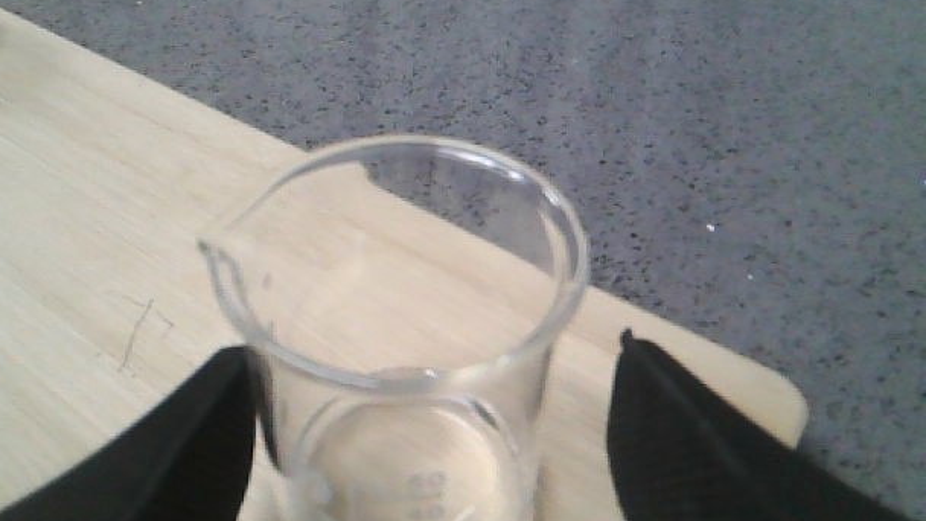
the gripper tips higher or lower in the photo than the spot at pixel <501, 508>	Higher
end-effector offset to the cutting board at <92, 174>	Left: 10 cm, up: 0 cm and forward: 10 cm
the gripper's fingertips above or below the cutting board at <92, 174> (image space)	Below
